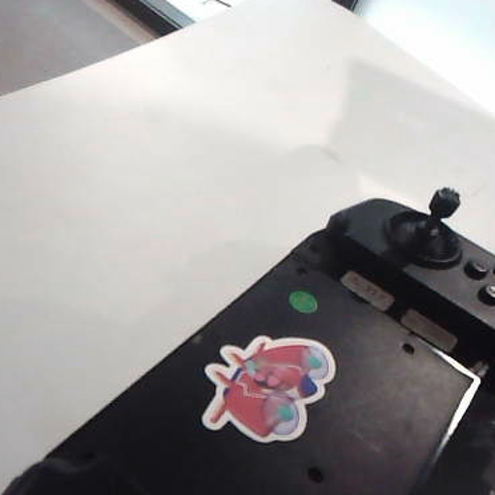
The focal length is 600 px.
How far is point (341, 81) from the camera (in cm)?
36.7
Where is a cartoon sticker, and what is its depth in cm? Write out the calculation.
Location: (265, 383)
Opposite edges: (216, 386), (323, 393)
Size in pixels = sqrt((323 - 216)^2 + (393 - 386)^2) = 107 px
Real size ≈ 3.4 cm
Depth = focal length * real size / size in pixels = 600 * 3.4 / 107 = 19.1 cm
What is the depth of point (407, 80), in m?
0.396
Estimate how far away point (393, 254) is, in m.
0.222
